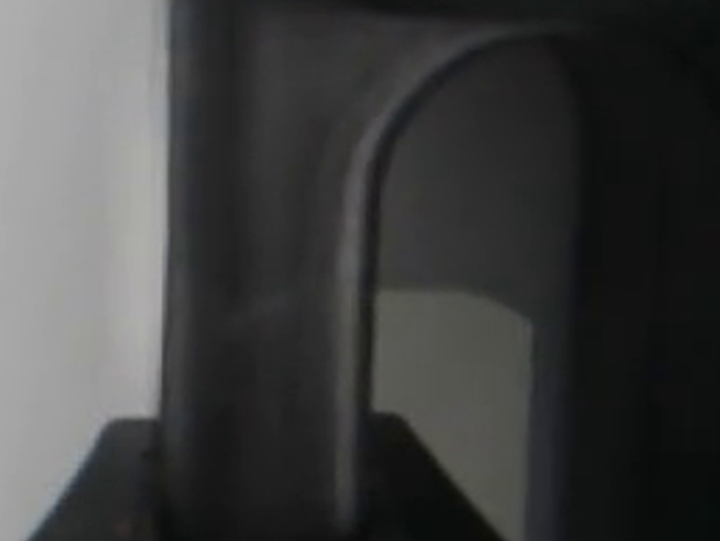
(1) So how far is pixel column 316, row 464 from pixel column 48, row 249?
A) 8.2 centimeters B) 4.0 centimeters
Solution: B) 4.0 centimeters
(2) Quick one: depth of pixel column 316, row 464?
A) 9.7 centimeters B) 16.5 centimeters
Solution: A) 9.7 centimeters
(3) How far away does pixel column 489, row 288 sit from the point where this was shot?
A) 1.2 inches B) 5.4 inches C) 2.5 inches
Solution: B) 5.4 inches
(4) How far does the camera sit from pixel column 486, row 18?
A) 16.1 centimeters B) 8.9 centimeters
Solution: B) 8.9 centimeters
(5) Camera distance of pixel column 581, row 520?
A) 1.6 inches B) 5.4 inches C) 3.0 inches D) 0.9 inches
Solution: B) 5.4 inches
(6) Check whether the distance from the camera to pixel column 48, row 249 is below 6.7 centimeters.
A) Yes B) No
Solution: B) No
